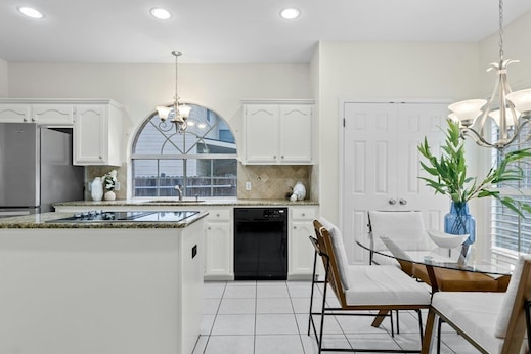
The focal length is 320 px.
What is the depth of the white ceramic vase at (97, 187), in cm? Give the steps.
Edges: (97, 176), (97, 201)
Actual span: about 32.5 cm
Apparent span = 201 - 176 = 25 px
Distance = focal length * actual span / apparent span = 320 * 32.5 / 25 = 416.0 cm
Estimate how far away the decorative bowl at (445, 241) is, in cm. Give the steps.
Edges: (427, 233), (468, 238)
Actual span: about 26.1 cm
Apparent span = sqrt((468 - 427)^2 + (238 - 233)^2) = 41 px
Distance = focal length * actual span / apparent span = 320 * 26.1 / 41 = 203.7 cm
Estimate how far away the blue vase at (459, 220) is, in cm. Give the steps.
Edges: (466, 202), (466, 245)
Actual span: about 28.5 cm
Apparent span = 245 - 202 = 43 px
Distance = focal length * actual span / apparent span = 320 * 28.5 / 43 = 212.1 cm
